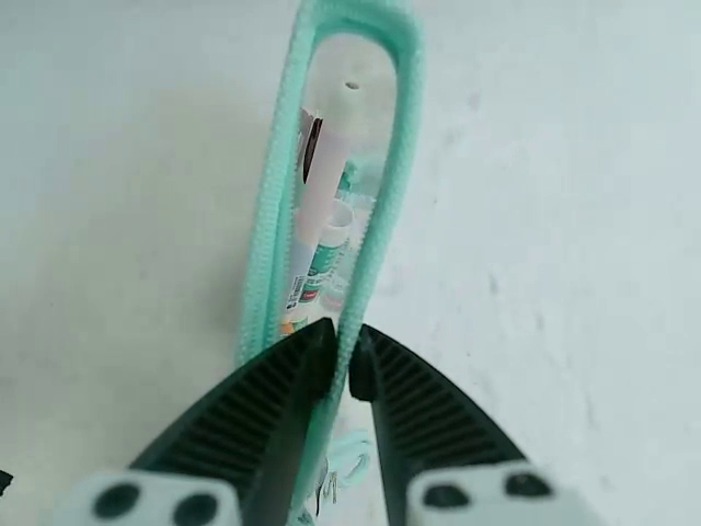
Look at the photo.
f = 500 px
Query: camera to the surface at (98,430) distance pls
[mm] Reply in plain English.
Result: The depth of the surface at (98,430) is 317 millimetres.
Query: camera to the surface at (264,332) distance pls
[mm] Reply in plain English.
Result: The depth of the surface at (264,332) is 141 millimetres.
Query: camera to the surface at (492,353) distance pls
[mm] Reply in plain English.
Result: The depth of the surface at (492,353) is 309 millimetres.
Query: camera to the surface at (642,319) distance pls
[mm] Reply in plain English.
Result: The depth of the surface at (642,319) is 305 millimetres.
